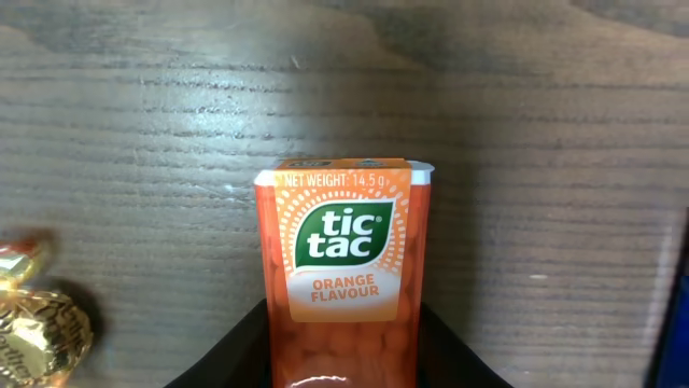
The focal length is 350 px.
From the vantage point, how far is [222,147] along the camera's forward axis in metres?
0.084

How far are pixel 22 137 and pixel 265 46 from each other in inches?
2.43

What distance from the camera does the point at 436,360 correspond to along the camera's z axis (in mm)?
69

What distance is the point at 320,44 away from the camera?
8.0 cm

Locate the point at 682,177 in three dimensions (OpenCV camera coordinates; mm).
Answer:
(89, -5, 89)

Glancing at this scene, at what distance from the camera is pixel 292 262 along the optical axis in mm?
73

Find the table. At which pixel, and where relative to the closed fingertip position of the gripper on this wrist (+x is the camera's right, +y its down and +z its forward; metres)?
(538, 162), offset (0.051, -0.044, -0.009)

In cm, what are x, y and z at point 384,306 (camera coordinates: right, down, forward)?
(1.0, 2.4, 7.5)

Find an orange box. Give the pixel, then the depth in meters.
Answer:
[345, 243], 0.072 meters

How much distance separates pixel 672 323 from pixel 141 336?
0.150m

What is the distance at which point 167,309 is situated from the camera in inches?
3.67

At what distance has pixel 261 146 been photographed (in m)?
0.084

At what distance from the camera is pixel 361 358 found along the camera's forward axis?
0.076 metres

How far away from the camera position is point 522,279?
9.5cm

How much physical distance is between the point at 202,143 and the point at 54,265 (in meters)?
0.051

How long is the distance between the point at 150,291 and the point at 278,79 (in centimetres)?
6.4
